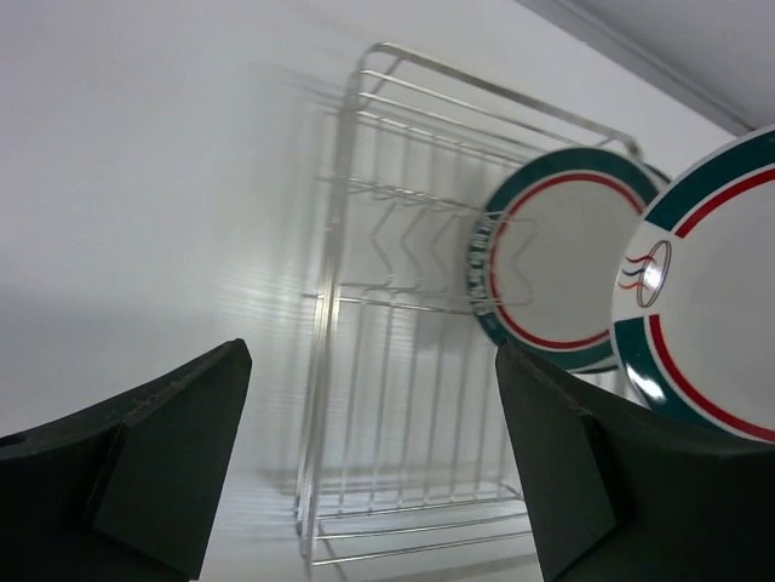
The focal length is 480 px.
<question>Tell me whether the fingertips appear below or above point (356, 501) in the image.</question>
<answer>The fingertips appear above point (356, 501) in the image.</answer>
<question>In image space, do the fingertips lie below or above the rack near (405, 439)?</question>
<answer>In the image, the fingertips are above the rack near (405, 439).</answer>
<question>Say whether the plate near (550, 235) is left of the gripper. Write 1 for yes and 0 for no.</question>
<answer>0</answer>
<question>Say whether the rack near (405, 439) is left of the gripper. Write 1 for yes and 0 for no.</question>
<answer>0</answer>
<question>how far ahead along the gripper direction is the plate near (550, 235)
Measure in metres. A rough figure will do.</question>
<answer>0.24 m or so.</answer>
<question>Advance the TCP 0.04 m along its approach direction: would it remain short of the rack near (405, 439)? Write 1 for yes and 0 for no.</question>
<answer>1</answer>
